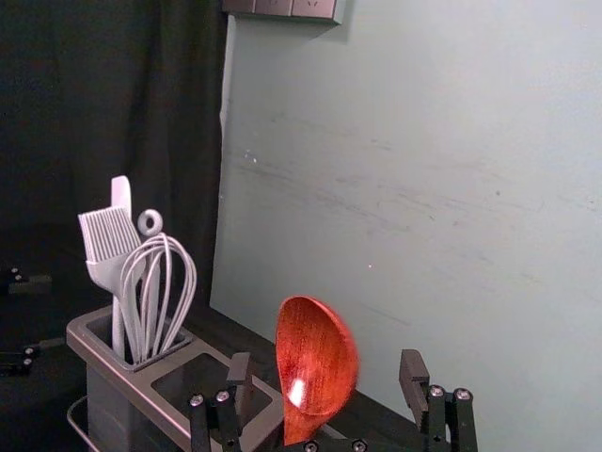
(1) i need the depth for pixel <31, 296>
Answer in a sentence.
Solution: Looking through the camera, pixel <31, 296> is about 0.546 m away.
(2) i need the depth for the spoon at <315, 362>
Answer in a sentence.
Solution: Looking through the camera, the spoon at <315, 362> is about 0.210 m away.
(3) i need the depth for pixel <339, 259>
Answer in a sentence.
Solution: Looking through the camera, pixel <339, 259> is about 0.791 m away.
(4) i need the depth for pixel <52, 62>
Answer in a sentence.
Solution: Looking through the camera, pixel <52, 62> is about 0.642 m away.
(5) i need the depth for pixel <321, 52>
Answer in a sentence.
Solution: Looking through the camera, pixel <321, 52> is about 0.715 m away.
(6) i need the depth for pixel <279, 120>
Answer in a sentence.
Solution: Looking through the camera, pixel <279, 120> is about 0.796 m away.
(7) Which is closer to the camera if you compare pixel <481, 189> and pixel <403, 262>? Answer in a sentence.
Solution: Looking at pixel <481, 189> and pixel <403, 262>, what sits nearer the lens is pixel <481, 189>.
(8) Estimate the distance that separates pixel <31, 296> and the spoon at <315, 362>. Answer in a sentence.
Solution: The 3D distance between pixel <31, 296> and the spoon at <315, 362> comes to 0.530 m.
